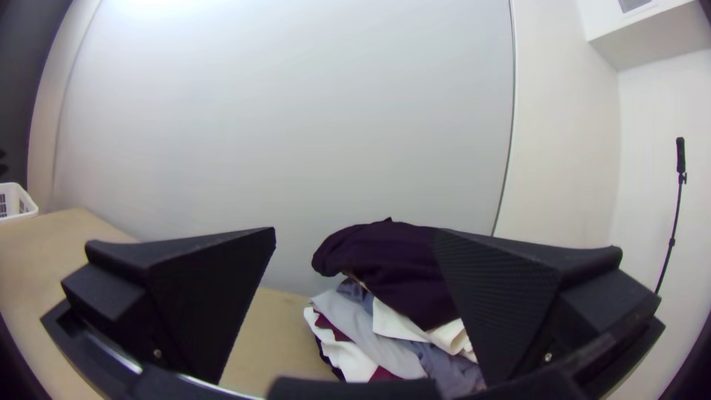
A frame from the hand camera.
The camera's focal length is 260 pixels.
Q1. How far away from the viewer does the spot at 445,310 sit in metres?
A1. Approximately 0.231 meters.

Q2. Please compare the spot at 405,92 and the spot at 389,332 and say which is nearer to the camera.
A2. The spot at 389,332.

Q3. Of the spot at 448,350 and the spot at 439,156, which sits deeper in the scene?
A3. The spot at 439,156.

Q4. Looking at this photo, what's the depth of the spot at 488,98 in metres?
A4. Approximately 0.724 meters.

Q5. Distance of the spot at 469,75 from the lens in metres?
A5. Approximately 0.714 meters.

